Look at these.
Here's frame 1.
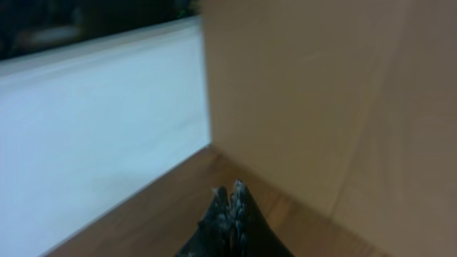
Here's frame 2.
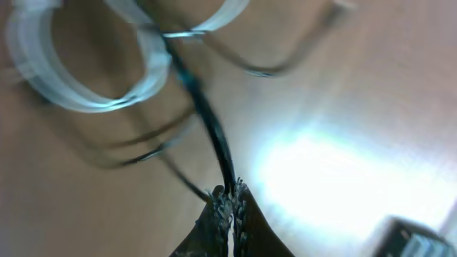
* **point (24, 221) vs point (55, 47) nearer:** point (55, 47)
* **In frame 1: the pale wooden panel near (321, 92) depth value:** 16.1 inches
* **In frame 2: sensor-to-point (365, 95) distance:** 8.5 inches
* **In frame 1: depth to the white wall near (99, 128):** 18.2 inches
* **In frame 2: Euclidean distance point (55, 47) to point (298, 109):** 8.1 inches
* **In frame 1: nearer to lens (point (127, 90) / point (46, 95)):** point (46, 95)
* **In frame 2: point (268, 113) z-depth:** 8.2 inches
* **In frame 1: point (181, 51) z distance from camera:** 21.0 inches
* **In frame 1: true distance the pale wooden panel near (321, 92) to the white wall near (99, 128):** 17.0 inches
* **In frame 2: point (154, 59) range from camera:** 7.3 inches
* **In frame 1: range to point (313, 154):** 19.1 inches
